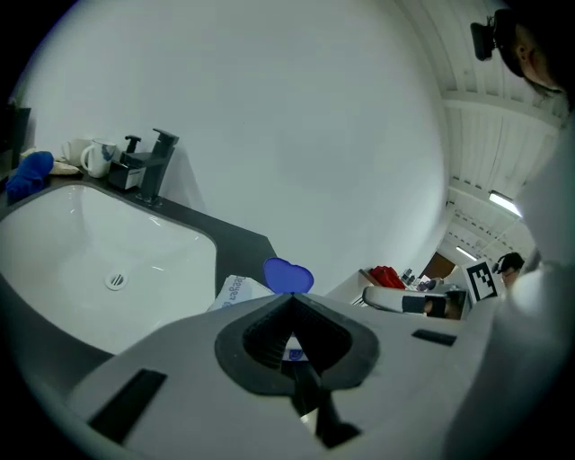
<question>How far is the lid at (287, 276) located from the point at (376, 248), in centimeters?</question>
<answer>About 102.8 cm</answer>
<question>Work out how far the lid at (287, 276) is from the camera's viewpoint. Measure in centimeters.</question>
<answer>About 27.0 cm</answer>
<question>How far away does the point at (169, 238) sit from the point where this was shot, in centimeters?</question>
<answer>About 25.3 cm</answer>
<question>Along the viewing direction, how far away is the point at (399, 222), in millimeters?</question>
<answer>About 984 mm</answer>
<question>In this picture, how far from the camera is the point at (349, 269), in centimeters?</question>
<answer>About 95.4 cm</answer>
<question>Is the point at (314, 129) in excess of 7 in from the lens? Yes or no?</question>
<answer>Yes</answer>
